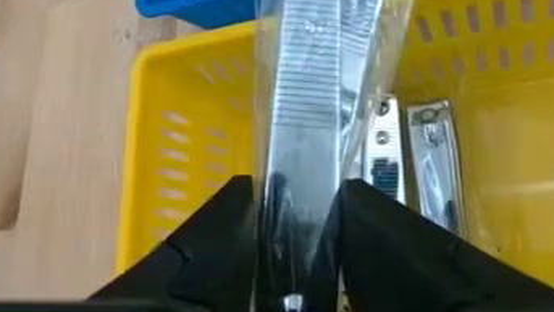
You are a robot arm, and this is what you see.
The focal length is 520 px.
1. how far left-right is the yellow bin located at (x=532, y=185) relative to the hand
8.2 cm to the right.
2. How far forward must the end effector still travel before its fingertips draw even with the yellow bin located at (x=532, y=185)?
5.1 cm.
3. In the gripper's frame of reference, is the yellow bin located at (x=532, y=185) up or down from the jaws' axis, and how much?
2.5 cm down.
